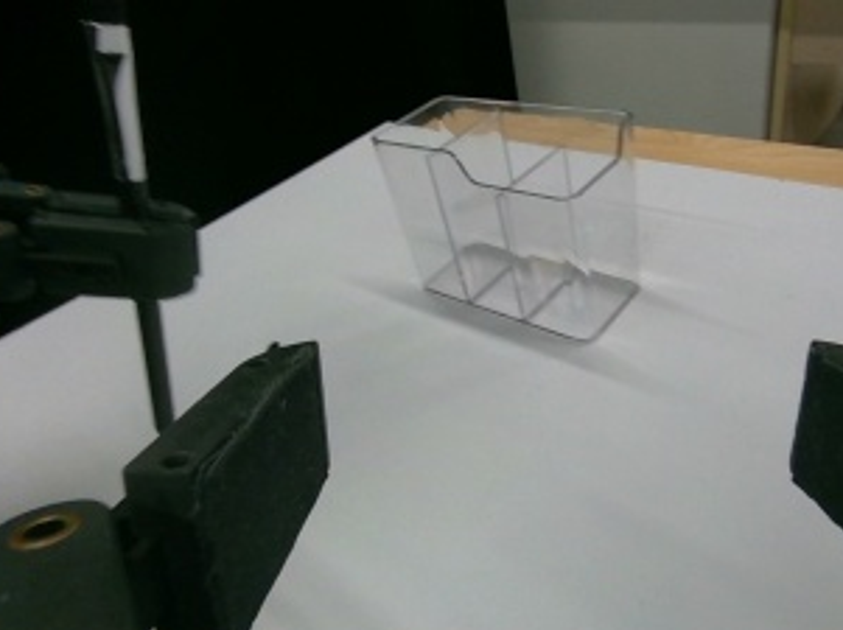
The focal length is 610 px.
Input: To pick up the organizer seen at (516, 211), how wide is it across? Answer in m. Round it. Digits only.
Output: 0.13
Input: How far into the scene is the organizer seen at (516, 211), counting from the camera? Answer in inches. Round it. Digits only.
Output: 11
